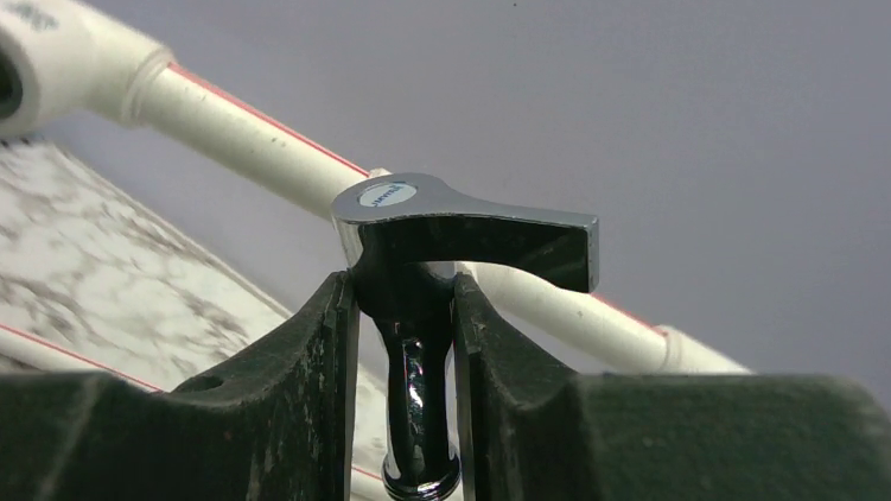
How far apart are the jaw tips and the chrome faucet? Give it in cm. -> 3.8
